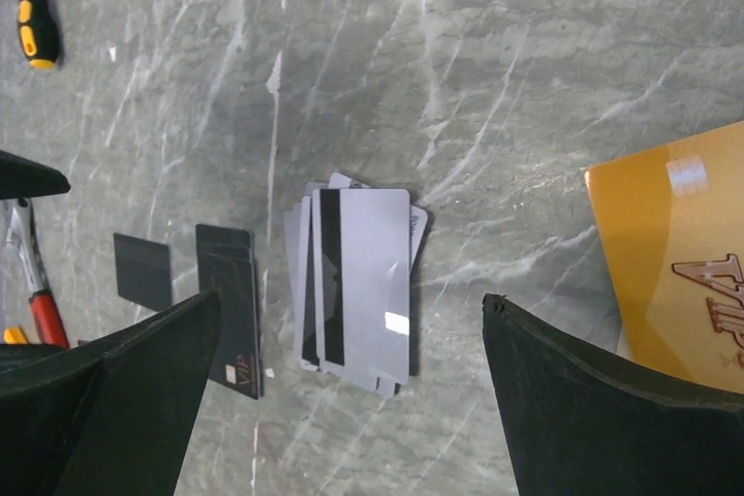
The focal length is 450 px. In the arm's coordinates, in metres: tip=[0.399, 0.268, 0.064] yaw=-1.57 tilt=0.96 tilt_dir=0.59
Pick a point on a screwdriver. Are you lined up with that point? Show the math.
Screwdriver: pixel (36, 25)
Where the gripper would land if lowered vertically: (429, 278)
Gap right in the picture ~ -0.349 m
Gap up in the picture ~ 0.171 m
Picture right, in the arm's axes = (cos(yaw), sin(yaw)) = (cos(-1.57), sin(-1.57)) = (0.001, -1.000)
Picture up, in the arm's axes = (-sin(yaw), cos(yaw)) = (1.000, 0.001)
Move = gap right * picture right + gap up * picture up = -0.349 * (0.001, -1.000) + 0.171 * (1.000, 0.001) = (0.171, 0.349) m
New position = tip + move = (0.399, 0.268) + (0.171, 0.349) = (0.570, 0.617) m
Distance to move = sqrt(0.171**2 + 0.349**2) = 0.389 m
Lined up (within 0.02 m)? 0.389 >= 0.02, so no
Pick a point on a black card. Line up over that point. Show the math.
Black card: pixel (143, 266)
Where the gripper would land if lowered vertically: (429, 278)
Gap right in the picture ~ -0.244 m
Gap up in the picture ~ -0.019 m, after correcting for the viewing angle (in raw pixels, the point is above the landing spot)
Picture right, in the arm's axes = (cos(yaw), sin(yaw)) = (cos(-1.57), sin(-1.57)) = (0.001, -1.000)
Picture up, in the arm's axes = (-sin(yaw), cos(yaw)) = (1.000, 0.001)
Move = gap right * picture right + gap up * picture up = -0.244 * (0.001, -1.000) + (-0.019) * (1.000, 0.001) = (-0.019, 0.244) m
New position = tip + move = (0.399, 0.268) + (-0.019, 0.244) = (0.380, 0.512) m
Distance to move = sqrt((-0.019)**2 + 0.244**2) = 0.245 m
Lined up before moving (within 0.02 m)? 0.245 >= 0.02, so no
